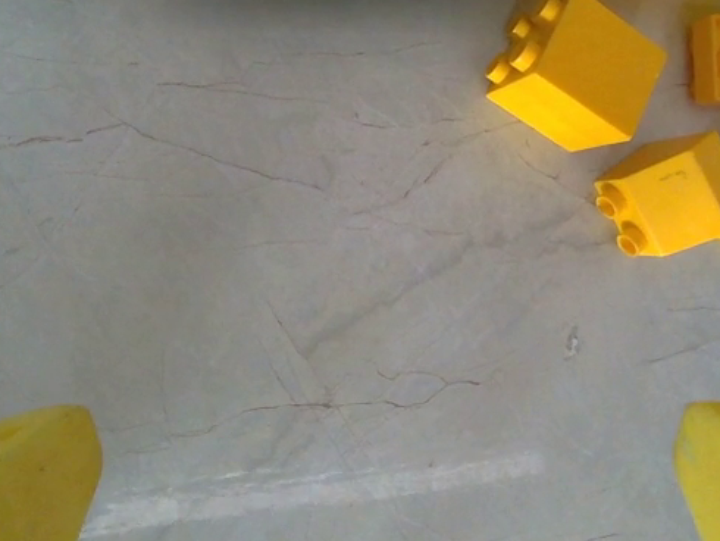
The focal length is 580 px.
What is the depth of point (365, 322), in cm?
18.3
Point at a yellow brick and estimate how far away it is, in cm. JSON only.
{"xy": [576, 74], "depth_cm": 17.0}
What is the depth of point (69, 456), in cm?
8.5
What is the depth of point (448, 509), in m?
0.190
